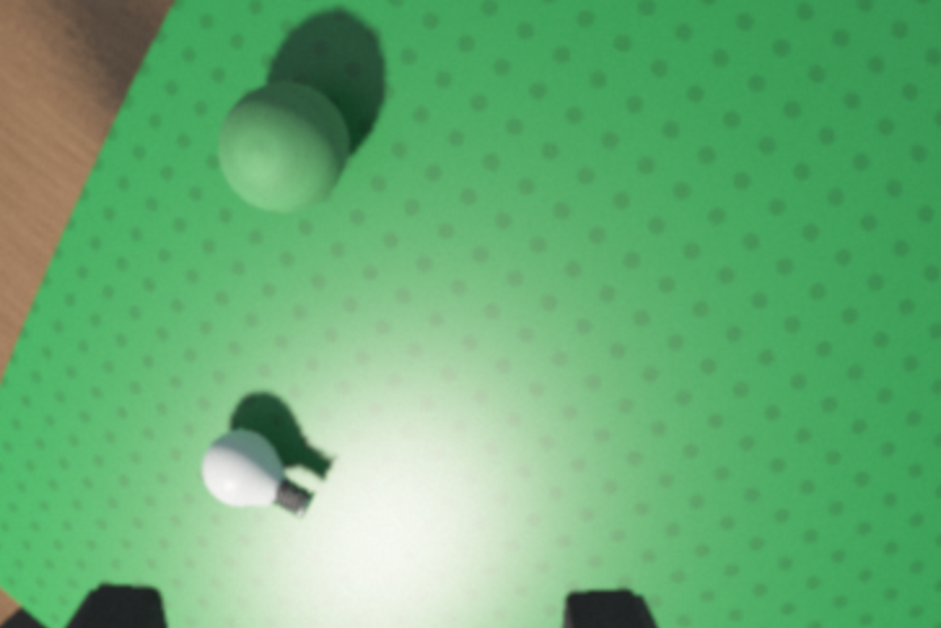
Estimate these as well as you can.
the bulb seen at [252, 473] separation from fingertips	13.1 inches.
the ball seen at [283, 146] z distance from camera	14.8 inches.
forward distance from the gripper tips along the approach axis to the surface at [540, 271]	11.7 inches.
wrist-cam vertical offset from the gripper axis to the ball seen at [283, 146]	Up by 0.6 inches.
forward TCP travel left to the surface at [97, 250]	13.8 inches.
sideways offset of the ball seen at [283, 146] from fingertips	Left by 2.0 inches.
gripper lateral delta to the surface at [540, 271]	Right by 2.3 inches.
